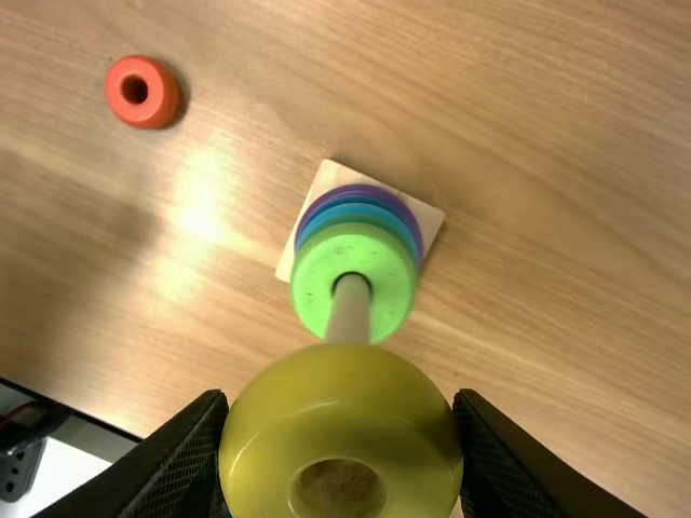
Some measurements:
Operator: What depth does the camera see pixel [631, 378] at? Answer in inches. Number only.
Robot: 11.8
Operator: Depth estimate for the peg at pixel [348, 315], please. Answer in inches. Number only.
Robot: 5.4
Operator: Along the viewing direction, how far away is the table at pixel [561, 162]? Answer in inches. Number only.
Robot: 10.6
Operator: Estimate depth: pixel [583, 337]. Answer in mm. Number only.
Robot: 295
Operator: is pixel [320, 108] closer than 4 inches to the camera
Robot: Nope.
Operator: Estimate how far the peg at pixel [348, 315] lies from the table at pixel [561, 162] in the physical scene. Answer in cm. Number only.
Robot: 21.0
